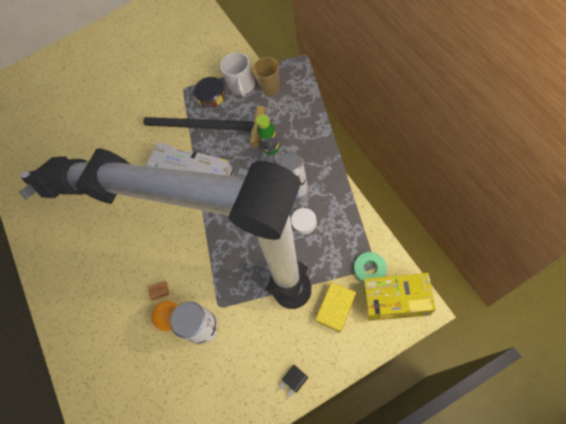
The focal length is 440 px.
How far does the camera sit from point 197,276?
1.04 meters

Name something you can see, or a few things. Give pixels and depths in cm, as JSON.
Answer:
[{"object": "sponge", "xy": [335, 306], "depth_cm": 93.0}, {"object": "mug", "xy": [236, 66], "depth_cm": 122.9}, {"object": "cap", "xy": [303, 221], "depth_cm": 102.9}, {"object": "can", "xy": [194, 322], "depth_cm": 88.1}]

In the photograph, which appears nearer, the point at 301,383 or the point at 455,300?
the point at 301,383

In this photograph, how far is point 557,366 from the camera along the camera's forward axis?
155.8cm

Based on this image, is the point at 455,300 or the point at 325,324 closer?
the point at 325,324

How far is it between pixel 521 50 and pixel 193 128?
0.79 metres

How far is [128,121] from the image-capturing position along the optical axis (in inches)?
49.01

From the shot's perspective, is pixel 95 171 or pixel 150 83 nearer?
pixel 95 171

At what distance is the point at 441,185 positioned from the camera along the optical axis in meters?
1.47

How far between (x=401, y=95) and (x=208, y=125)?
62.1 centimetres

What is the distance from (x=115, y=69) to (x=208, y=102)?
1.162 feet

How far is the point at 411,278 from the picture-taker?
0.90m

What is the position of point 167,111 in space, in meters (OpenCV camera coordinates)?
(-0.323, -0.281, 1.239)

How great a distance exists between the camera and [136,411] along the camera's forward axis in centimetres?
93.6

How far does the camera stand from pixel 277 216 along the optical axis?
497 mm

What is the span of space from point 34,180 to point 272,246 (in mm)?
498

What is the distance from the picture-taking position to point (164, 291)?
1.01 meters

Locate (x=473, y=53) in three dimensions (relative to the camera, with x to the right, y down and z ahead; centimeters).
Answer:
(42.0, -35.0, 97.8)
